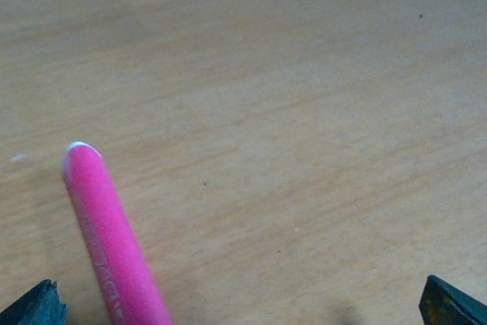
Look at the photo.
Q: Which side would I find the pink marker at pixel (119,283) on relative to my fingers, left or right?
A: Looks like left.
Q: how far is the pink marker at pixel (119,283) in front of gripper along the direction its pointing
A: 1.8 cm.
